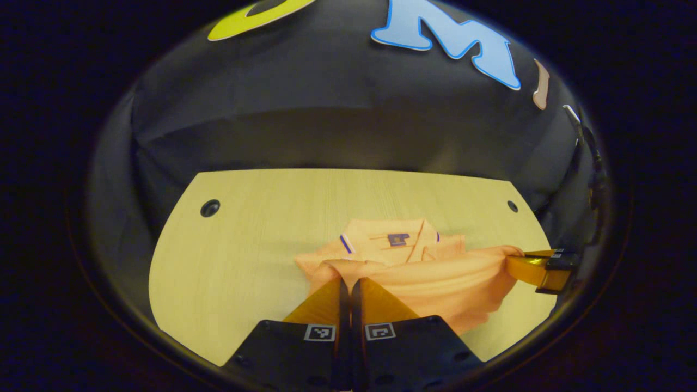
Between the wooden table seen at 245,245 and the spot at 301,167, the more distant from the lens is the spot at 301,167.
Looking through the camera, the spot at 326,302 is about 9.5 cm away.
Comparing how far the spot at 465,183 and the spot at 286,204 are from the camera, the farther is the spot at 465,183.
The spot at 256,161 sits 41.6 cm from the camera.
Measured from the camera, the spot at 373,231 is 32.3 cm away.
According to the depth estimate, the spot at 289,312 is 19.7 cm from the camera.
